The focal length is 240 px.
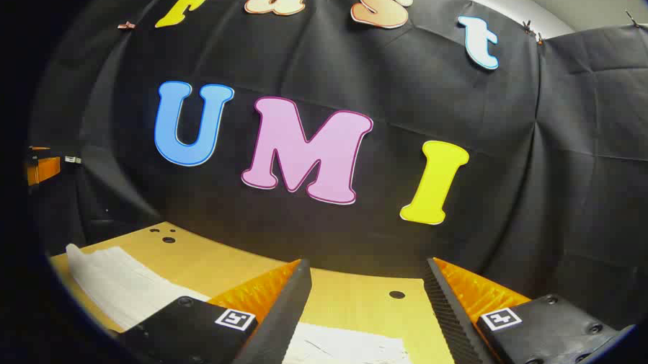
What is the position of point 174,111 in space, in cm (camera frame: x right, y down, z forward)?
(-55.3, -26.3, 66.6)

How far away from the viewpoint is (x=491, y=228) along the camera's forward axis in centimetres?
68.4

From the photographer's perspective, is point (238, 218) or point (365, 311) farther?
point (238, 218)

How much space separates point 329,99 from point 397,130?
230mm

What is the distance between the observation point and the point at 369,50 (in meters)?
0.593

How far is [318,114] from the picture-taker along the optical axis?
0.648m

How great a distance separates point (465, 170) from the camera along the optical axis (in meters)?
0.644

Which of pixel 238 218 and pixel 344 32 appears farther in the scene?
pixel 238 218

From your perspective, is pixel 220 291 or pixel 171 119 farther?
pixel 171 119

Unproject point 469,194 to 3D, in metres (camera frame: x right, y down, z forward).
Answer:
(0.482, 0.056, 0.661)

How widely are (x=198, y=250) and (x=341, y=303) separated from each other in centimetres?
54.0

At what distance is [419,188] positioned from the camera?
0.666 m

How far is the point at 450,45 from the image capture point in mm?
561

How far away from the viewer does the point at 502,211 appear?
66.2 centimetres

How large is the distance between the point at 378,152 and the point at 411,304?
556 millimetres

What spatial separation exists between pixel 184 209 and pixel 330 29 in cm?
88.3

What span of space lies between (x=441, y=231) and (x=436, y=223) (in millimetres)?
47

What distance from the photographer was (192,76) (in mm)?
638

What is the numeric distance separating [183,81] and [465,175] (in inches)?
41.29

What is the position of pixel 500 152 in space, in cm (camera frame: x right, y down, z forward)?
(60.4, -10.6, 61.9)

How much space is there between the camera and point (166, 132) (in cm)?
68.6
